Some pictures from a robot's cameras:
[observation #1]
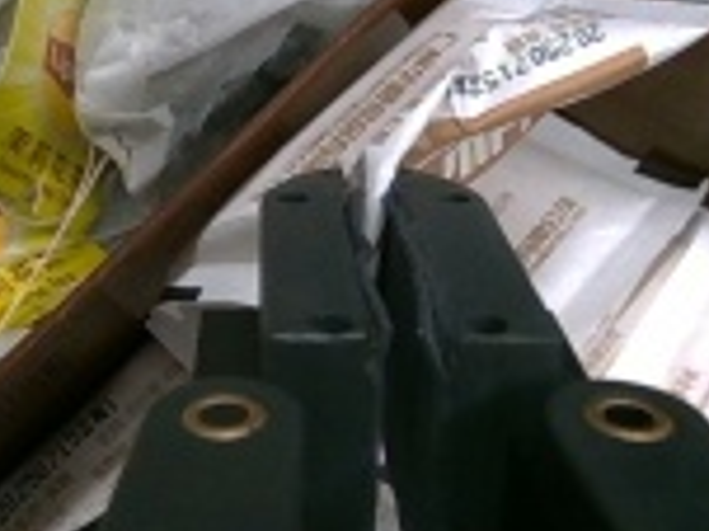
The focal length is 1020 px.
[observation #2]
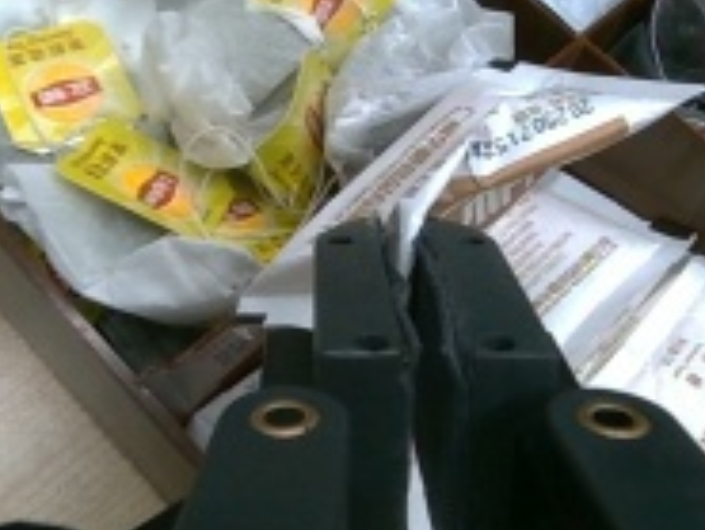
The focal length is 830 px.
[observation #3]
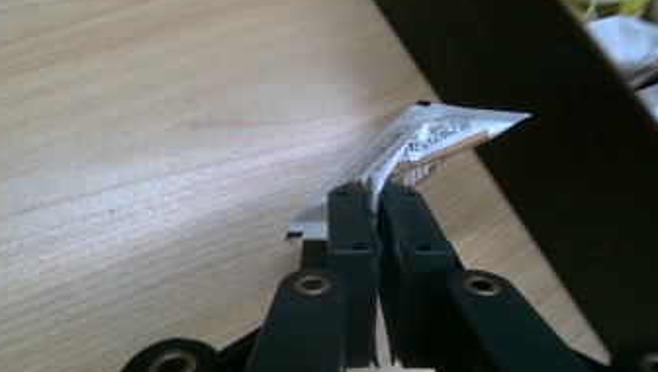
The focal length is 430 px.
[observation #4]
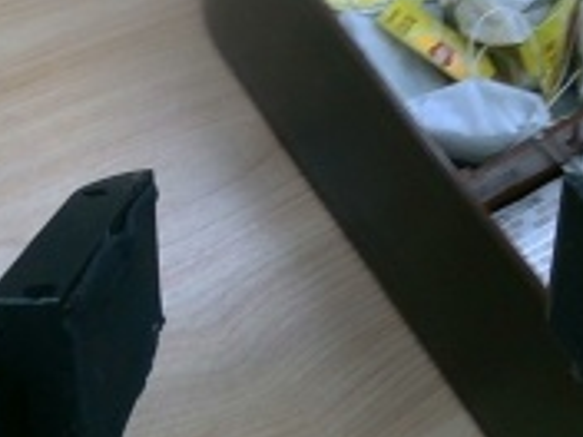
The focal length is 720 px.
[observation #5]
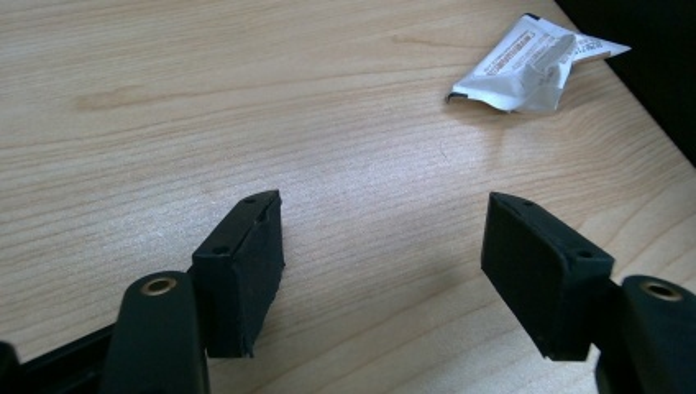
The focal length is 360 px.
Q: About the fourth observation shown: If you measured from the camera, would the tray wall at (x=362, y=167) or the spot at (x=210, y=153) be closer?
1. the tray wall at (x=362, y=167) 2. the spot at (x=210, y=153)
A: 1.
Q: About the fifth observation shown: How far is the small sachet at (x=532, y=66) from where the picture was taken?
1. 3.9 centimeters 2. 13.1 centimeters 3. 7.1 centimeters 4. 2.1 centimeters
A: 2.
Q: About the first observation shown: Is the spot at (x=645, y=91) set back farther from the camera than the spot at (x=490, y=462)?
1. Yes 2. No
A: 1.
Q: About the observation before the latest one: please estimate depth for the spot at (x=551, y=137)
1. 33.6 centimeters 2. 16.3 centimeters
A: 2.
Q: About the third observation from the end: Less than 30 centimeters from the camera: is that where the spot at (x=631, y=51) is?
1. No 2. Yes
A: 2.
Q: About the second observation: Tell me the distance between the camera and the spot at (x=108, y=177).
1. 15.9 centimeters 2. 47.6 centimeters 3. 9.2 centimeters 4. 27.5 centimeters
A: 1.
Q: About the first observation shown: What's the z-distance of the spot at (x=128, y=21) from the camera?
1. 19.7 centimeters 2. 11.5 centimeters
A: 2.
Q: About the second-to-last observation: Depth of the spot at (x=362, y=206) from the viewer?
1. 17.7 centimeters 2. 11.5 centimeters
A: 1.
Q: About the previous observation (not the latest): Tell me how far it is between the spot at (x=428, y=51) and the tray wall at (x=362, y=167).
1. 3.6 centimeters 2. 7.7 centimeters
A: 1.
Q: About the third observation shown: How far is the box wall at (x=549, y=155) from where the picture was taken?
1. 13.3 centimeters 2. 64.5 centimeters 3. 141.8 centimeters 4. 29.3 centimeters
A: 1.
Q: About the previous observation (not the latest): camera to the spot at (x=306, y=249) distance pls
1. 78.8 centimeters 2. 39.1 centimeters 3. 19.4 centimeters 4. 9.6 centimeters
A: 3.
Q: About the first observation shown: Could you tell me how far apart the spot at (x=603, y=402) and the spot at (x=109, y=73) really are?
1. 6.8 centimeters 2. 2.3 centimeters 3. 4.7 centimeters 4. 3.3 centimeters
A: 1.
